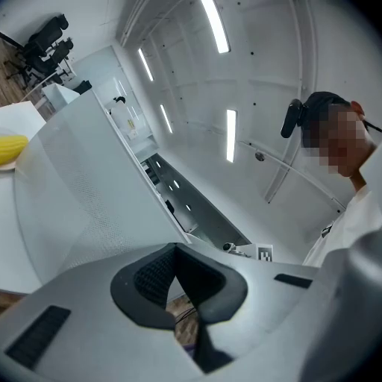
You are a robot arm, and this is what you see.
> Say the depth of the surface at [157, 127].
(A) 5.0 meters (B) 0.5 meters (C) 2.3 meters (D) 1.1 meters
(A)
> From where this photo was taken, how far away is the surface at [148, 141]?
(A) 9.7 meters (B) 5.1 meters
(B)
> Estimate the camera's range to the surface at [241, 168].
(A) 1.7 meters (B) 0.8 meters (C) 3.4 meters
(C)
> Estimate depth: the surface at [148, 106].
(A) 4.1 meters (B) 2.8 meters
(A)
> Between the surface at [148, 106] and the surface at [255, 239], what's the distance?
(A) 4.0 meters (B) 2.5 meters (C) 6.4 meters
(C)
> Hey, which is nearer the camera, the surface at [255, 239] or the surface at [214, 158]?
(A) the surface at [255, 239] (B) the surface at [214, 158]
(A)
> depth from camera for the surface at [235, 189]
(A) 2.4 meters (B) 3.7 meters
(B)
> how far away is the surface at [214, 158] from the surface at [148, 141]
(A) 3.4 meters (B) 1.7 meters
(A)
